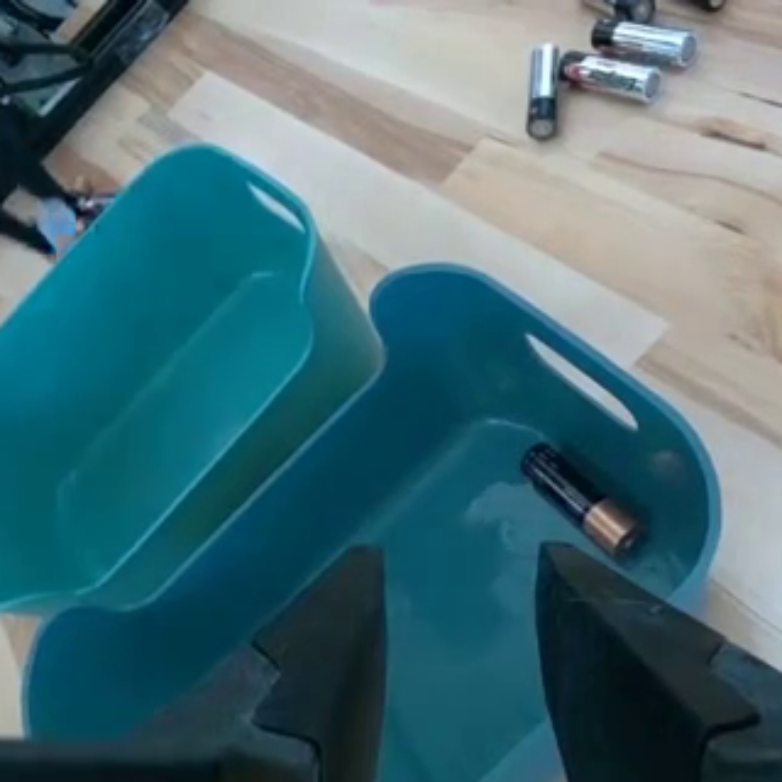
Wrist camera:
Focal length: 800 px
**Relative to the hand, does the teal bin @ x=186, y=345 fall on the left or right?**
left

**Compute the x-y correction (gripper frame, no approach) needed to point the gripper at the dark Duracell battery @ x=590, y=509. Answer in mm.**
61 mm to the right; 56 mm down

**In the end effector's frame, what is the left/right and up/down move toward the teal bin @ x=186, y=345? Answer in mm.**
111 mm to the left; 42 mm down

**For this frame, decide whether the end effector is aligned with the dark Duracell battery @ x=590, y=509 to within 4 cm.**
no

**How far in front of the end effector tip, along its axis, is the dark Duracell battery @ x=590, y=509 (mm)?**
144 mm

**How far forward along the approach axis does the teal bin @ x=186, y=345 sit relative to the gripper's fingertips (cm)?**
31.7 cm

